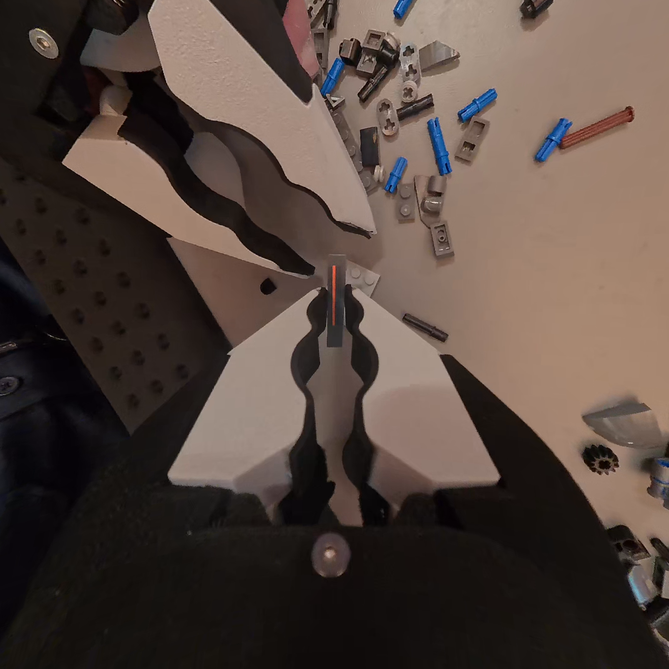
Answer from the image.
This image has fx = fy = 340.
- How far back from the lens is the point at (619, 164)? (in m) Roughly is fine.
- approx. 0.13m
- What's the depth of the point at (451, 209) in this frame? (in m) Roughly is fine.
- approx. 0.16m
- Is it the case that the point at (416, 370) lies farther from the camera than the point at (131, 414)?
- no
- Where along the depth axis is the point at (394, 106), counting from the camera? (in m) Roughly is fine.
- approx. 0.15m
- Which lies at the greater depth: the point at (509, 145) or the point at (234, 342)?
- the point at (234, 342)
